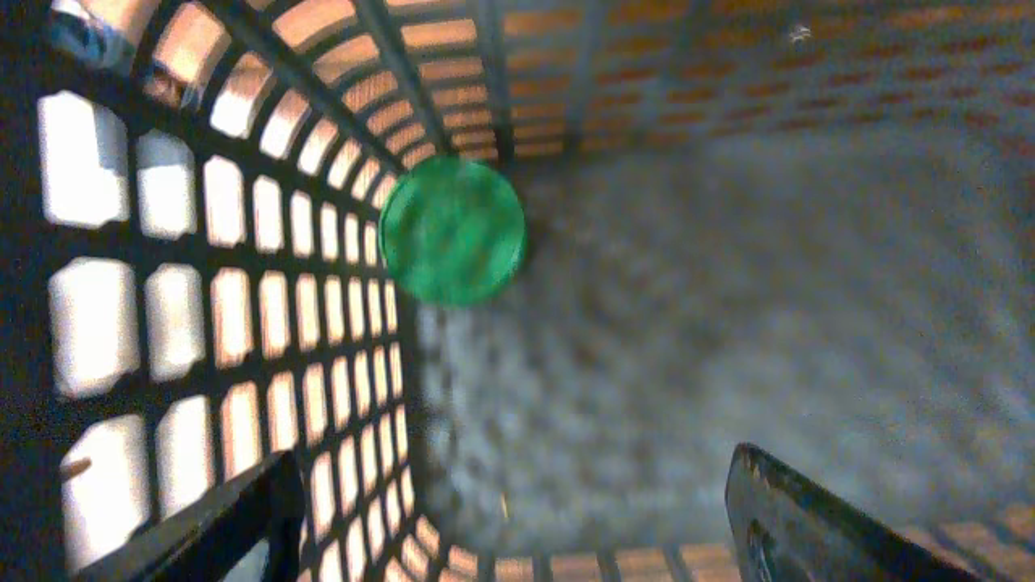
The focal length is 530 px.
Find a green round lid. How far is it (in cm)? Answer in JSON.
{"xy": [450, 233], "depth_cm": 23.5}
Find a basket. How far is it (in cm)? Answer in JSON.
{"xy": [223, 345], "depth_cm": 15.5}
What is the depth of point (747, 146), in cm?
30.5
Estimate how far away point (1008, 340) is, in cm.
30.1
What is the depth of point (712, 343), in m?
0.311
